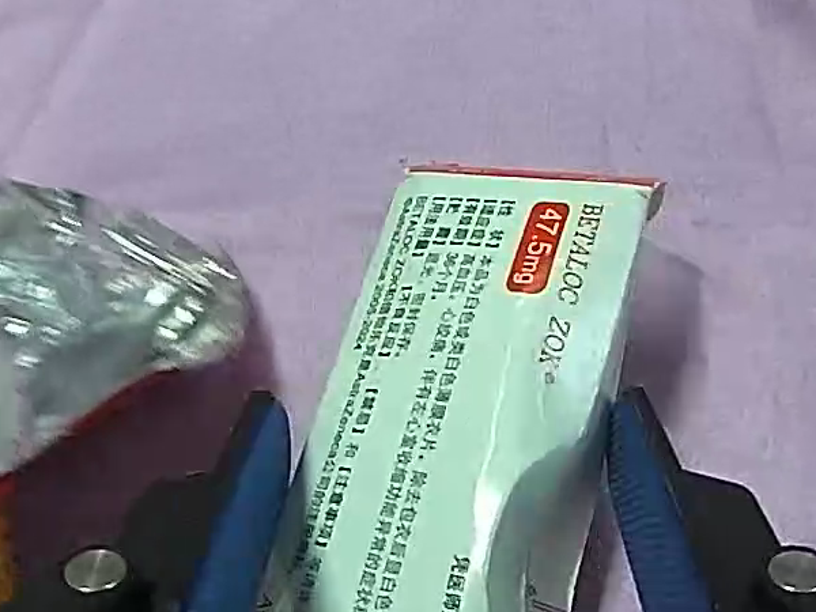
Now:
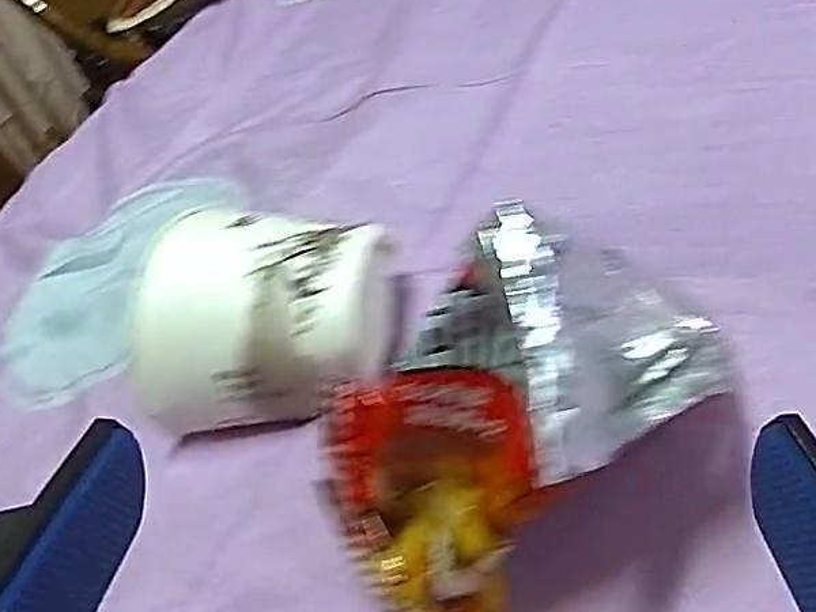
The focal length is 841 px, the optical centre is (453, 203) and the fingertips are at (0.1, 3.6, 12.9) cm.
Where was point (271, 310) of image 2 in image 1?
out of view
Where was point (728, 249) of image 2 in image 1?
[275, 171]
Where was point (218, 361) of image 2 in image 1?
out of view
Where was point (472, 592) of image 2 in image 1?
out of view
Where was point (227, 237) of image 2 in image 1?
out of view
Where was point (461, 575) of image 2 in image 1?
out of view
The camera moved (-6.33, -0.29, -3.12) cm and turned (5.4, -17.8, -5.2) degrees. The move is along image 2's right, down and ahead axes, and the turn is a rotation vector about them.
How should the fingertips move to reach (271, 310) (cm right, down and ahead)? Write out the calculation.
In image 1: out of view, so can't triangulate
Depth ≈ 26.1 cm
Right of the camera ≈ -5.8 cm
Down from the camera ≈ 3.4 cm
From the fingertips = (right, down, depth) - fingertips = (-5.8, 3.4, 26.1) - (0.1, 3.6, 12.9) = (-5.9, -0.2, 13.2) cm
Between the fingers? no
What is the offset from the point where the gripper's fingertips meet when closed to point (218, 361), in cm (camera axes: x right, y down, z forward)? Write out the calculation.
In image 1: out of view, so can't triangulate
Depth ≈ 26.2 cm
Right of the camera ≈ -7.6 cm
Down from the camera ≈ 5.1 cm
From the fingertips = (right, down, depth) - fingertips = (-7.6, 5.1, 26.2) - (0.1, 3.6, 12.9) = (-7.7, 1.5, 13.3) cm
Between the fingers? no
